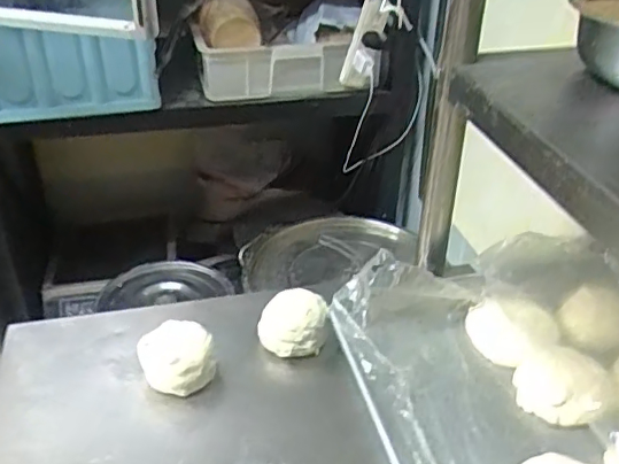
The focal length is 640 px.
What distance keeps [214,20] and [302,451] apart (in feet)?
3.834

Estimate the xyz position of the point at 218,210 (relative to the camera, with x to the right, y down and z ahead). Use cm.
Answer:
(-28.9, -6.8, 204.6)

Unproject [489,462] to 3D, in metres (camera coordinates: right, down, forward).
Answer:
(0.170, 0.217, 0.610)

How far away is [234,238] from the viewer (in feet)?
6.321

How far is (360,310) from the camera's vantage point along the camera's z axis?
2.302ft

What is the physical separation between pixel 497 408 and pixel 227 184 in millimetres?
1442

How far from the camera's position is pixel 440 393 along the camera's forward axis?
0.686m

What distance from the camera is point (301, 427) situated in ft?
2.121

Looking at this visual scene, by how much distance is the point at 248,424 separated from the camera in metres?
0.659

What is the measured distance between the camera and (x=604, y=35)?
0.600m

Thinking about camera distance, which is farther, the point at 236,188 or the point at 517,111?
the point at 236,188

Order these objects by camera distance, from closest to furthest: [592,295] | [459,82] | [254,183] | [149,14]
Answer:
1. [459,82]
2. [592,295]
3. [149,14]
4. [254,183]

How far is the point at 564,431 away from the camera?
0.637 m

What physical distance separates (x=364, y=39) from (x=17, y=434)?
99.5 cm

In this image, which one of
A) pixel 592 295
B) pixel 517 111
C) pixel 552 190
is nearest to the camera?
pixel 552 190

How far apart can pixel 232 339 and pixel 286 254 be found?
86.5 cm

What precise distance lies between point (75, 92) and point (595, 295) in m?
1.109

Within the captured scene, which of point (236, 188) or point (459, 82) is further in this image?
point (236, 188)

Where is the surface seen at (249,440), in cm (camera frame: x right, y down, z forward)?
(-5.9, 20.5, 63.4)

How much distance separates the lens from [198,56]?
58.38 inches

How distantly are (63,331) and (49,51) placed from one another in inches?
30.48

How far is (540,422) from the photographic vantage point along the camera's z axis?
2.132 feet
